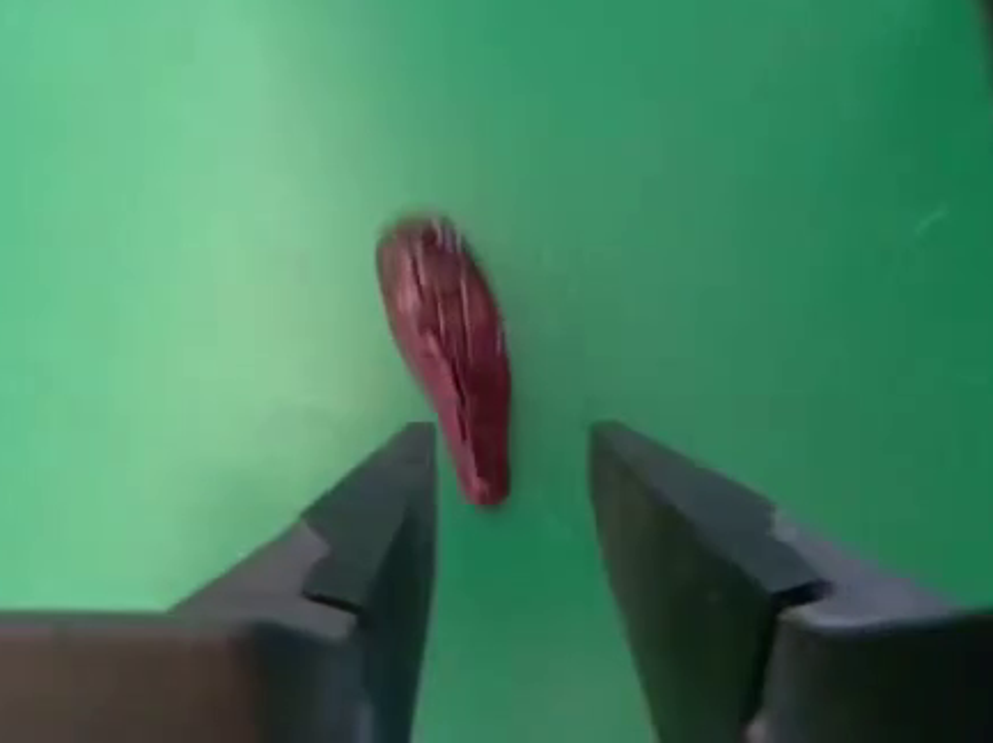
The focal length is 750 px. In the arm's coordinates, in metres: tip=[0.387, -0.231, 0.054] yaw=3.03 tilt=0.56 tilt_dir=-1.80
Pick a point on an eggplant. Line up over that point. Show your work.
Eggplant: pixel (448, 354)
Spot straight below the gripper: (477, 476)
Gap right in the image ≈ -0.008 m
Gap up in the image ≈ 0.023 m
Image right, in the arm's axes = (cos(yaw), sin(yaw)) = (cos(3.03), sin(3.03)) = (-0.994, 0.111)
Image up, in the arm's axes = (-sin(yaw), cos(yaw)) = (-0.111, -0.994)
Move = gap right × image right + gap up × image up = -0.008 × (-0.994, 0.111) + 0.023 × (-0.111, -0.994) = (0.005, -0.024) m
New position = tip + move = (0.387, -0.231) + (0.005, -0.024) = (0.392, -0.255) m
Length of the move = √(0.005² + (-0.024)²) = 0.025 m
Already lined up (within 0.02 m)? 0.025 ≥ 0.02, so no
